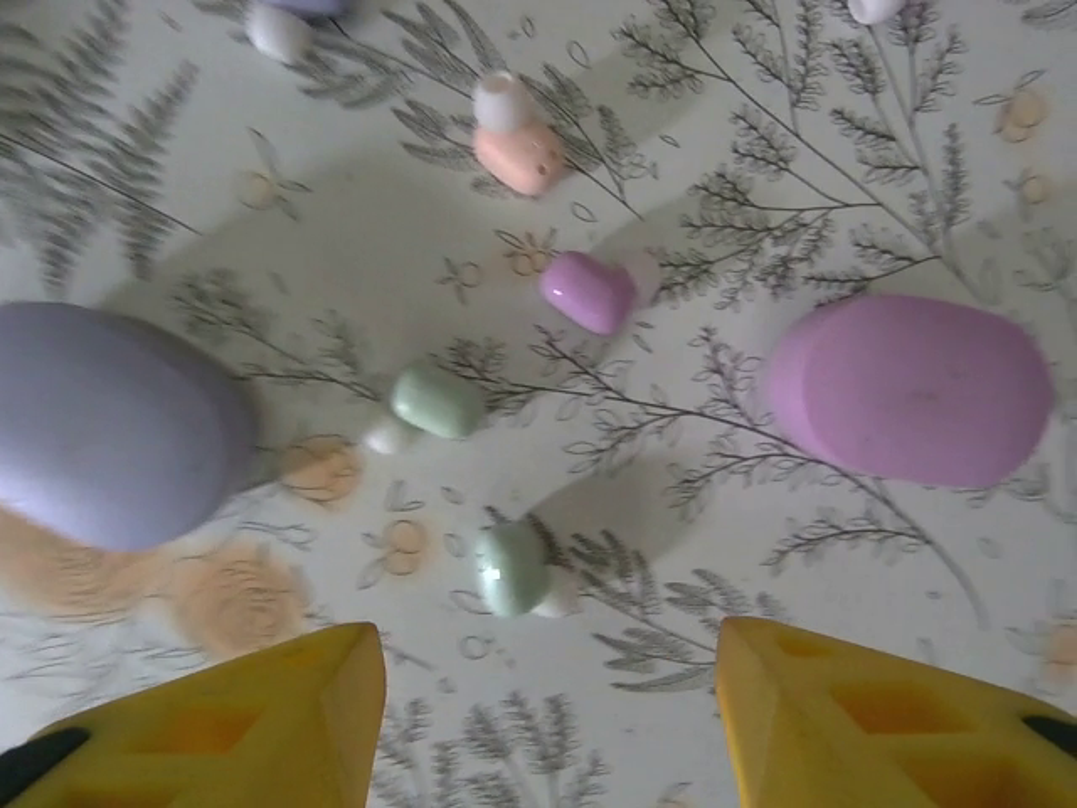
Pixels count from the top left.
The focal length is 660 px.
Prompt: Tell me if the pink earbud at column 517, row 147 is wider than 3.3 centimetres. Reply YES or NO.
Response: NO

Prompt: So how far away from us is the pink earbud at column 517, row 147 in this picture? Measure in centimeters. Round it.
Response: Roughly 14 centimetres.

